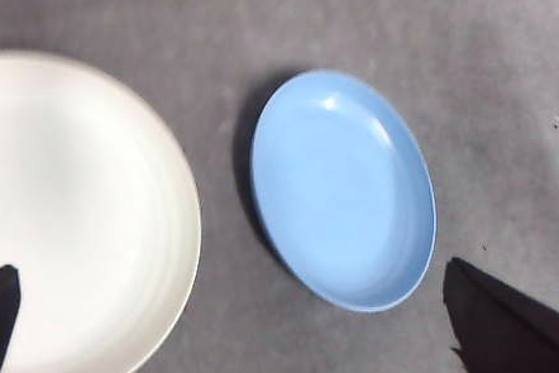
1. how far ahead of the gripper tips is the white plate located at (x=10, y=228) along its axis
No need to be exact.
Roughly 8 in ahead of the tips.
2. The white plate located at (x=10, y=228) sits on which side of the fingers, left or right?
Looks like left.
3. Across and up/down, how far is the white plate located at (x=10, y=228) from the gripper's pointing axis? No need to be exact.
The gripper should go 5 in to the left and 4 in down.
